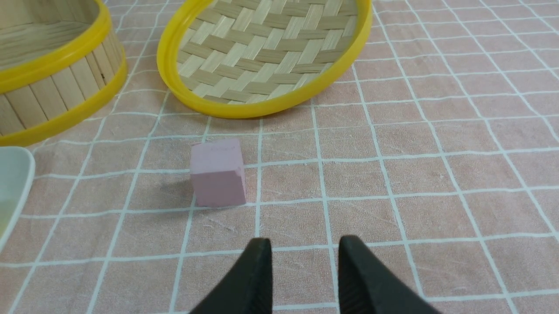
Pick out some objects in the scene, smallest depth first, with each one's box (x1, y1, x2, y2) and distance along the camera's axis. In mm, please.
- pink cube: [190, 139, 246, 208]; 260 mm
- white bowl: [0, 147, 35, 252]; 297 mm
- yellow rimmed woven basket: [0, 0, 127, 146]; 336 mm
- yellow rimmed woven basket: [158, 0, 372, 118]; 413 mm

